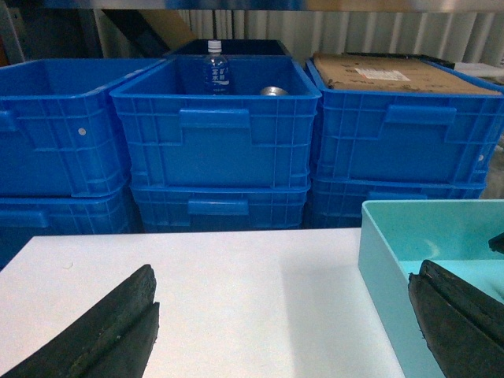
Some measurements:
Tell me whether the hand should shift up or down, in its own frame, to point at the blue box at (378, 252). Move down.
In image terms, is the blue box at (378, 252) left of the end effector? nope
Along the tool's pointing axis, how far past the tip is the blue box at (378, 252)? 8.0 in in the pointing direction.
